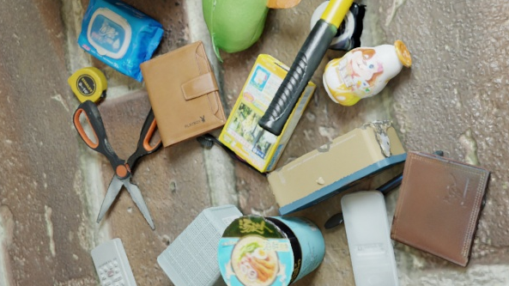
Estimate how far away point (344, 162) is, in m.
0.969
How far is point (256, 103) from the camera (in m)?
1.064
